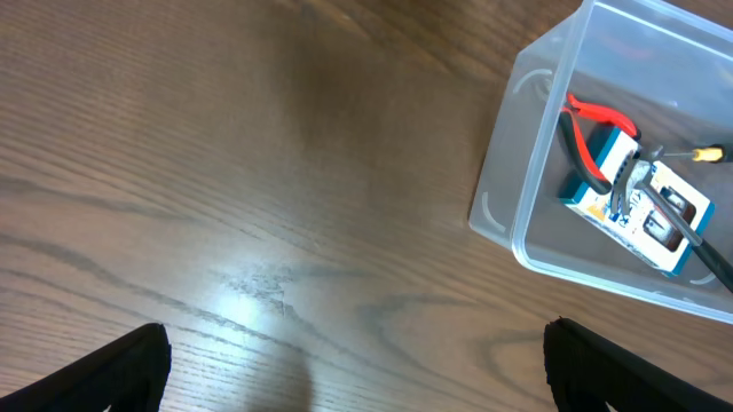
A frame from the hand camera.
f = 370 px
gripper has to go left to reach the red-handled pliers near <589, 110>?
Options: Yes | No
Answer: No
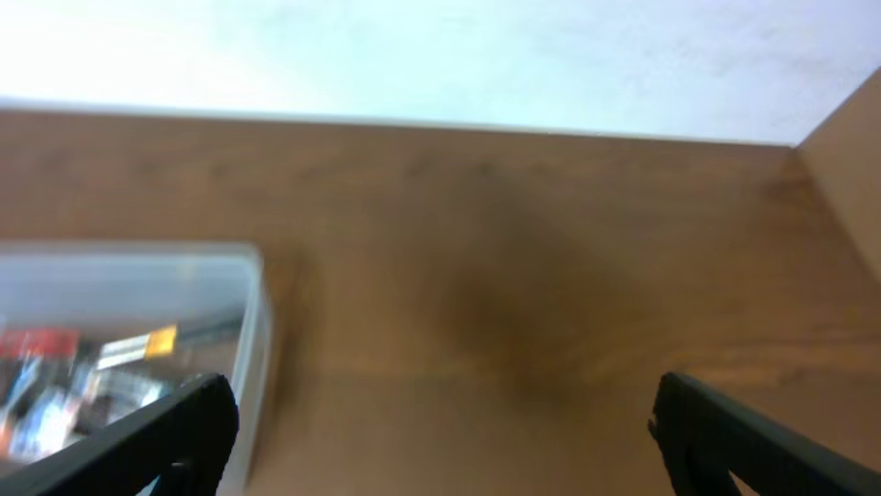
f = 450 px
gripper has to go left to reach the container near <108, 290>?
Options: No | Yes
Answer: Yes
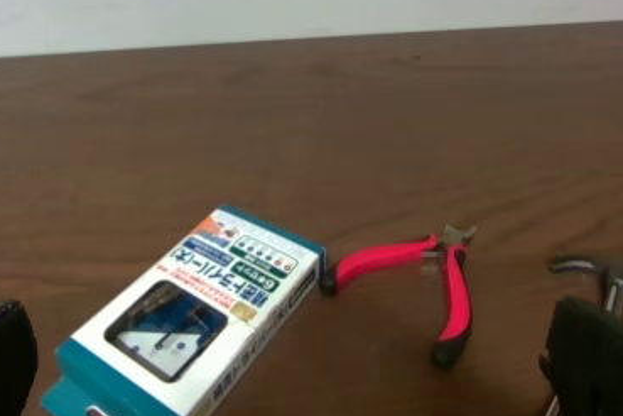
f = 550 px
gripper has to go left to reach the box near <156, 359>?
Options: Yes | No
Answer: Yes
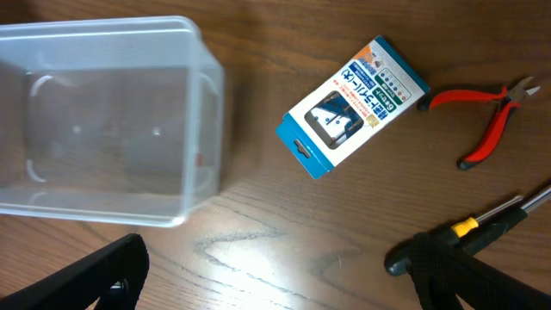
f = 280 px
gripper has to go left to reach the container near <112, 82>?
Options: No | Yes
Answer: Yes
